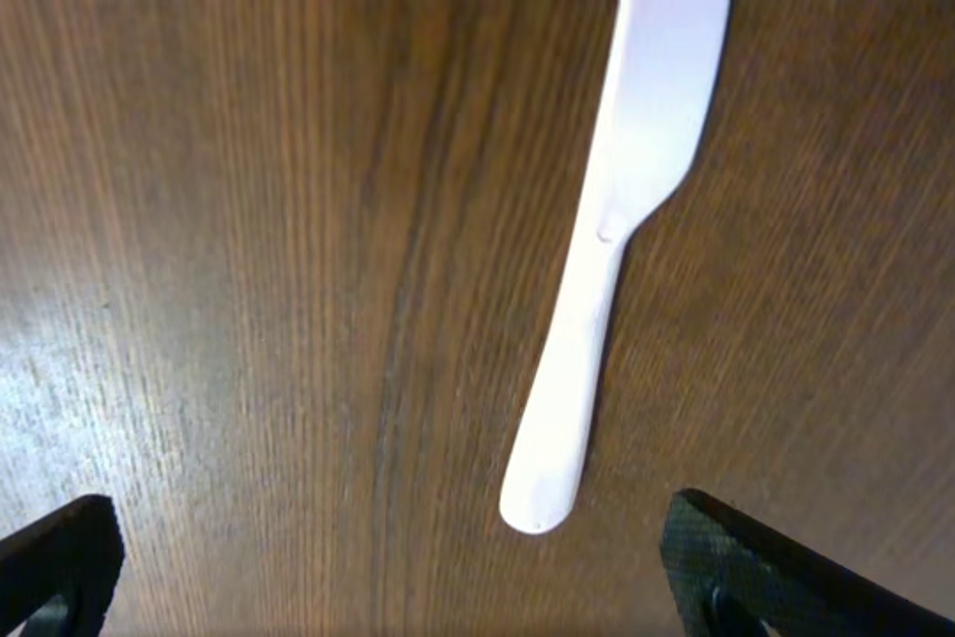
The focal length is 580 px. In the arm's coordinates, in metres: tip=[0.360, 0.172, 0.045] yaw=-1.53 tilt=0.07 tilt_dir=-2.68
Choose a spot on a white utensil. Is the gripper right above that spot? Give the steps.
White utensil: pixel (667, 29)
Spot straight below the gripper: (386, 340)
Gap right in the image ≈ 0.054 m
Gap up in the image ≈ 0.071 m
Image right, in the arm's axes = (cos(yaw), sin(yaw)) = (cos(-1.53), sin(-1.53)) = (0.041, -0.999)
Image up, in the arm's axes = (-sin(yaw), cos(yaw)) = (0.999, 0.041)
Move = gap right × image right + gap up × image up = 0.054 × (0.041, -0.999) + 0.071 × (0.999, 0.041) = (0.073, -0.051) m
New position = tip + move = (0.360, 0.172) + (0.073, -0.051) = (0.433, 0.121) m
Distance to move = √(0.073² + (-0.051)²) = 0.089 m
Lined up (within 0.02 m)? 0.089 ≥ 0.02, so no
